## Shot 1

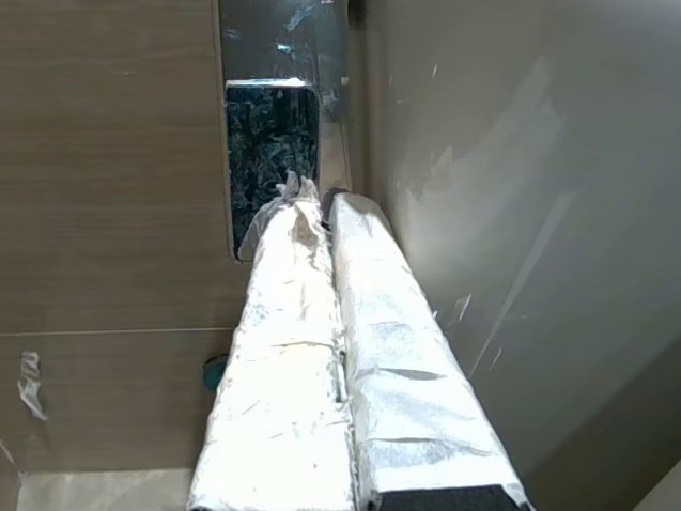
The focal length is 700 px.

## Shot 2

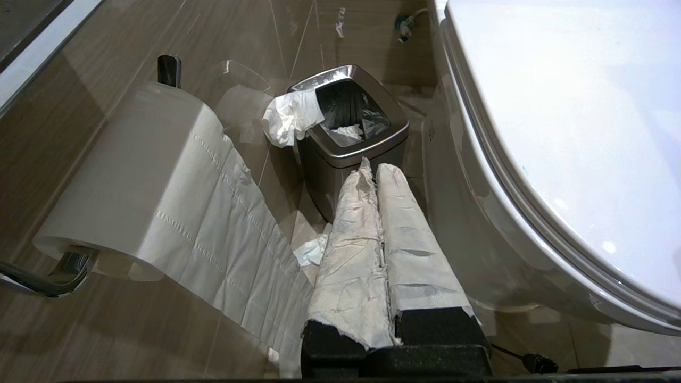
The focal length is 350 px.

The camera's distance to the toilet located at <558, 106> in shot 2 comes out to 16.2 inches.
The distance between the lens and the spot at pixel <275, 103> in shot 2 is 25.0 inches.
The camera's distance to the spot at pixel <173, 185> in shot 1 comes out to 17.4 inches.
